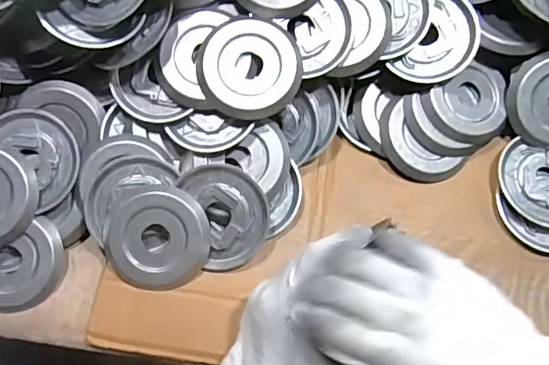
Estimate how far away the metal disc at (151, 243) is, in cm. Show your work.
Edges: (104, 236), (211, 236)
Real size: about 8.6 cm
Apparent size = 211 - 104 = 107 px
Focal length: about 500 px
Distance = focal length * real size / apparent size = 500 * 8.6 / 107 = 40.2 cm
